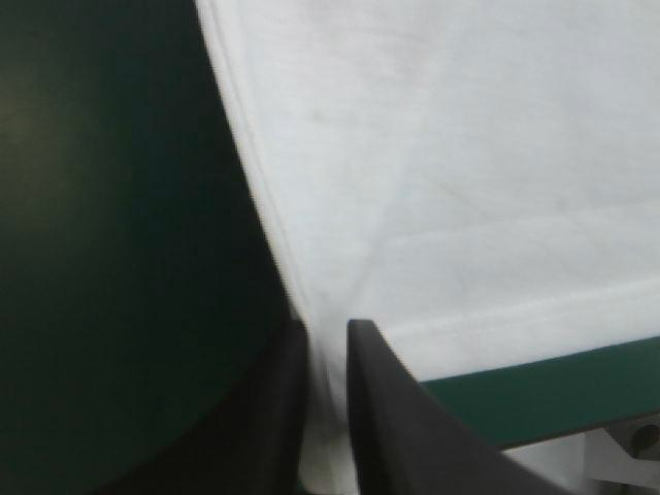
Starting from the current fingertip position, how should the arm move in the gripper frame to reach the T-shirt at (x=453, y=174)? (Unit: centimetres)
Approximately 3.8 centimeters right, 3.0 centimeters up and 5.0 centimeters forward.

